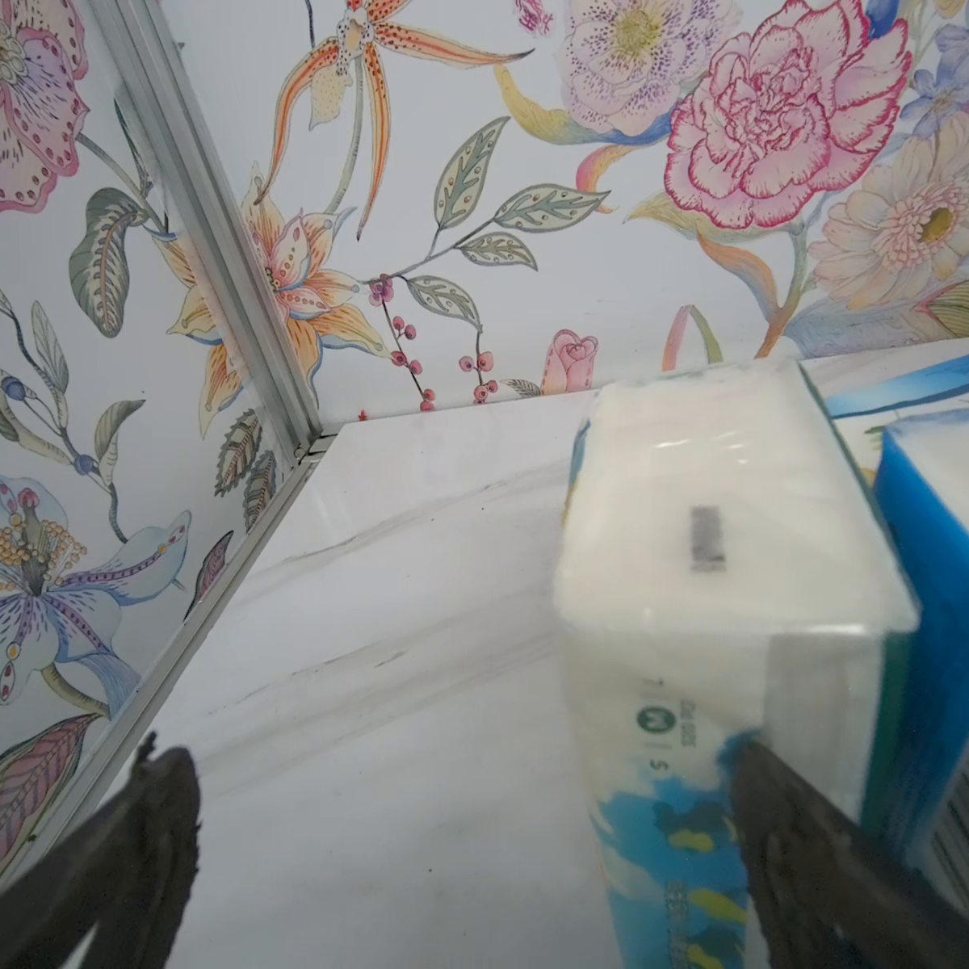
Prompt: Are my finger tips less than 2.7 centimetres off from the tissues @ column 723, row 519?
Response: No.

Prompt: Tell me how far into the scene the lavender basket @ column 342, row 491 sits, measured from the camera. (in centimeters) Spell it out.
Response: Not in this picture.

